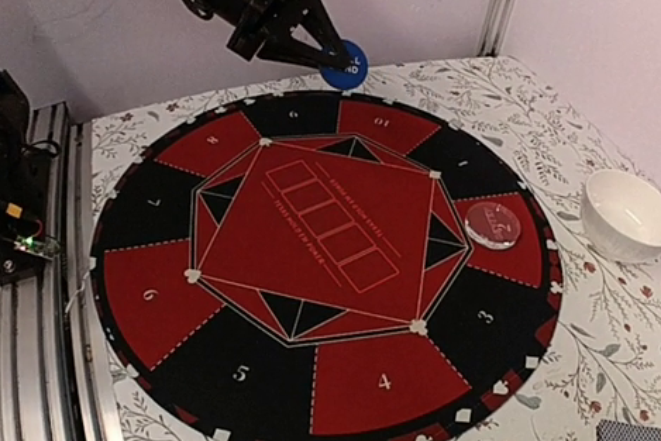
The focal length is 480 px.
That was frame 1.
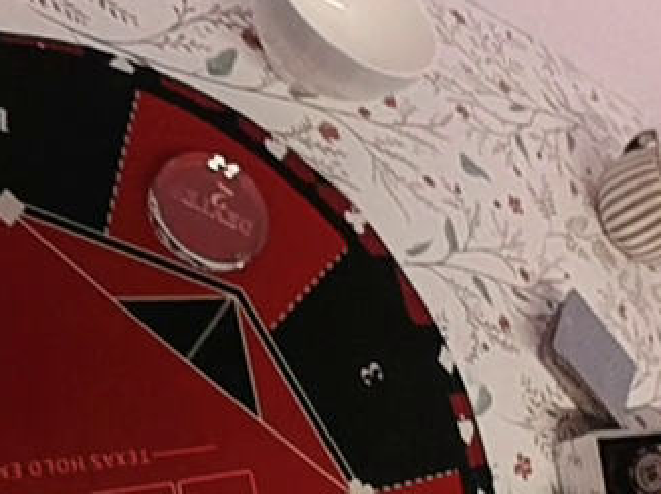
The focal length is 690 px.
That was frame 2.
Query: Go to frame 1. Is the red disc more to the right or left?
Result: Right.
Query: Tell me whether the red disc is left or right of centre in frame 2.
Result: Left.
